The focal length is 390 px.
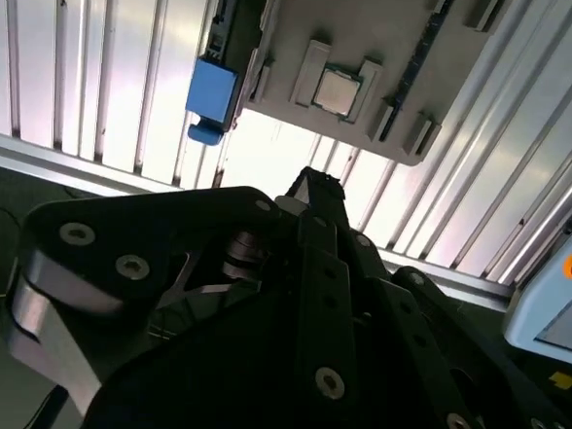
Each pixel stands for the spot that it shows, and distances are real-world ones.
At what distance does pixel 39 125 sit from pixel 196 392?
403 millimetres

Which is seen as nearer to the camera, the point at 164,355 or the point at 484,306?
the point at 164,355

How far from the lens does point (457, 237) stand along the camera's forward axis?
41.8 centimetres

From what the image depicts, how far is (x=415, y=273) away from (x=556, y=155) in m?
0.340

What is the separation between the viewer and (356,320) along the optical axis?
0.095 m

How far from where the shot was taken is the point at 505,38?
31.9cm

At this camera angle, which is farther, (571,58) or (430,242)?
(430,242)

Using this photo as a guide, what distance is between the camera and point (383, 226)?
1.362 feet

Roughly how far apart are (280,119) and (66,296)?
11.97 inches

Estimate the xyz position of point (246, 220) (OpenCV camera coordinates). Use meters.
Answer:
(-0.011, 0.002, 0.104)

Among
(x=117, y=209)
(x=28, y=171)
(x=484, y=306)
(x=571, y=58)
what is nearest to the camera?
(x=117, y=209)

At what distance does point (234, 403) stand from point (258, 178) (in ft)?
1.111

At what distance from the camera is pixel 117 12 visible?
323 mm

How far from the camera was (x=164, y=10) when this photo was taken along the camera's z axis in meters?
0.320

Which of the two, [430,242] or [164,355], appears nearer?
[164,355]

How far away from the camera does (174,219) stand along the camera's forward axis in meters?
0.091

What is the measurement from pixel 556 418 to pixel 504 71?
32.8 cm

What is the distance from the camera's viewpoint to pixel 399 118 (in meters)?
0.345

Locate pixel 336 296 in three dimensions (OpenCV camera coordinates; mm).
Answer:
(11, 18, 87)

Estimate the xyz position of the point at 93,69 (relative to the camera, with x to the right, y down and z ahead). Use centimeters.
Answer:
(-17.2, -13.0, 34.7)

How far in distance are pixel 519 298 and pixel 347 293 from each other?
1.340 feet

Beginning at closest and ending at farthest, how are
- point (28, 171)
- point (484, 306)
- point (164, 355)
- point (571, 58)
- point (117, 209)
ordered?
1. point (164, 355)
2. point (117, 209)
3. point (571, 58)
4. point (28, 171)
5. point (484, 306)

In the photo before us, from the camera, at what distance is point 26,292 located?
0.235 feet
